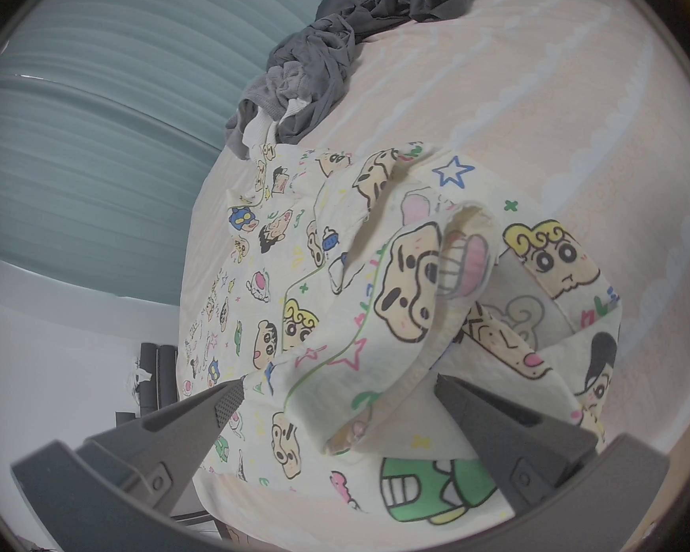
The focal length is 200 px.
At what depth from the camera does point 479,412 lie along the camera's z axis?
2.26 inches

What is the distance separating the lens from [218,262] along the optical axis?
372mm

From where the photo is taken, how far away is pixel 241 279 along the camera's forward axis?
0.868 feet

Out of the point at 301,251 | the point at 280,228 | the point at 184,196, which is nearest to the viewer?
the point at 301,251

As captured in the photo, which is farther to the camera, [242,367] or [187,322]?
[187,322]

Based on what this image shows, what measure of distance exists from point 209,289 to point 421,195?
0.419m

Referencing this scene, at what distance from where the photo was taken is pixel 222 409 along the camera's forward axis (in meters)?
0.067

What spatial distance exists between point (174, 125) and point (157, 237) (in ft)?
2.974

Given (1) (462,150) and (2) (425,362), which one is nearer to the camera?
(2) (425,362)

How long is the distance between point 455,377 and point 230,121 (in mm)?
577

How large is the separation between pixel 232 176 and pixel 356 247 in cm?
55.8

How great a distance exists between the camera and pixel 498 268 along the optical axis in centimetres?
9.0

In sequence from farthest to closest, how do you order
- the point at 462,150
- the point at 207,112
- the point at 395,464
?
the point at 207,112 → the point at 462,150 → the point at 395,464

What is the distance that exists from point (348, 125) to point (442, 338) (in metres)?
0.241

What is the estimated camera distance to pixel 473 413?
0.199 ft

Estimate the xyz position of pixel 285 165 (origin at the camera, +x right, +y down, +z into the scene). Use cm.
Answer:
(-7.4, -14.1, 23.7)

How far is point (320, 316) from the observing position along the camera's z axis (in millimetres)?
153

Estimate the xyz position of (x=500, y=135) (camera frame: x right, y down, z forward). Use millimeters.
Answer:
(104, -93, 101)

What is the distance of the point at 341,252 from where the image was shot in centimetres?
14.2

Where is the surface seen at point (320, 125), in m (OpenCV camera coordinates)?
(-0.033, -0.215, 0.254)

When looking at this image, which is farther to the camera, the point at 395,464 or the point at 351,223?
the point at 351,223

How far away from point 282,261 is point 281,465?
0.195 meters

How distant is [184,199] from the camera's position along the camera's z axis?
3.941 ft
